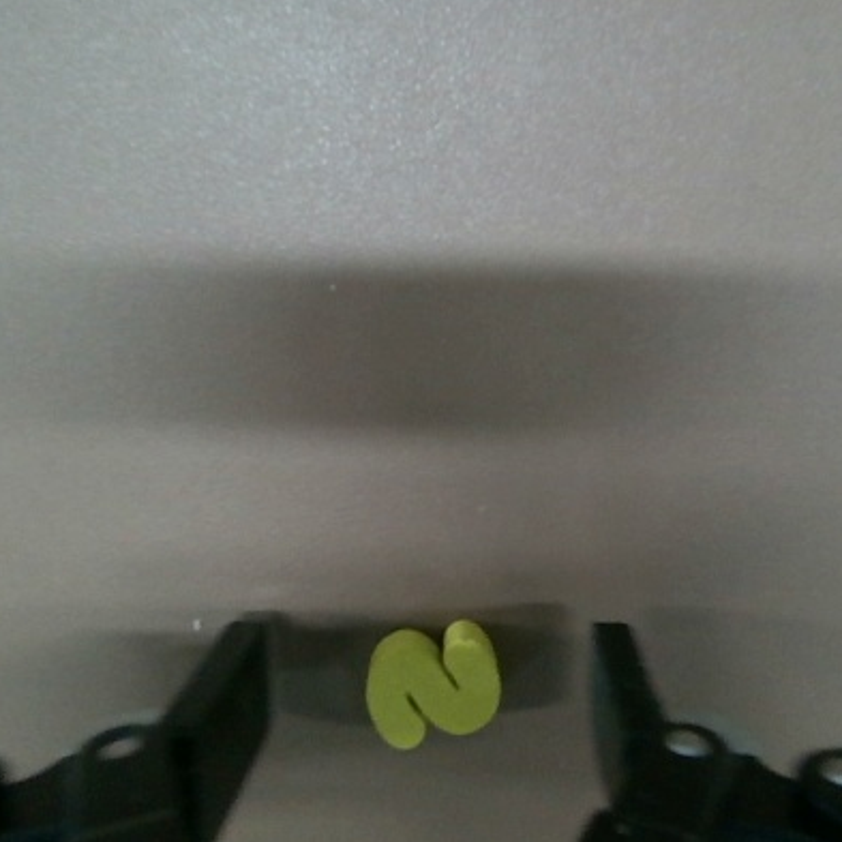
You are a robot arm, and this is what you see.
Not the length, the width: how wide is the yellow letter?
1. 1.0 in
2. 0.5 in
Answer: 1
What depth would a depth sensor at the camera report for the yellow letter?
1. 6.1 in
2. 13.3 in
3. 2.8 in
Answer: 1
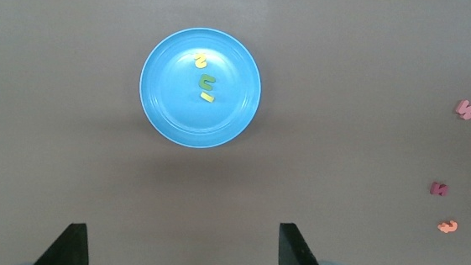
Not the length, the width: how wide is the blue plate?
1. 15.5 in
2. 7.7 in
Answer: 2
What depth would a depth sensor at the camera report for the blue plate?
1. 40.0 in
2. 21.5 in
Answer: 2
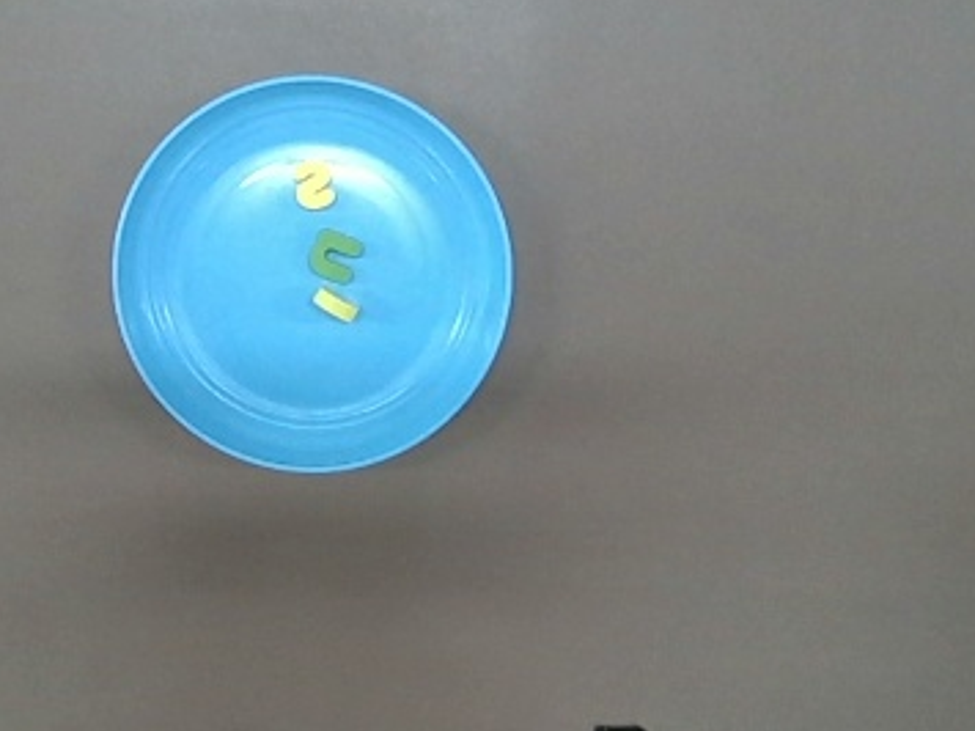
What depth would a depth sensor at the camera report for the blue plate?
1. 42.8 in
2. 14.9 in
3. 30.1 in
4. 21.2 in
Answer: 4
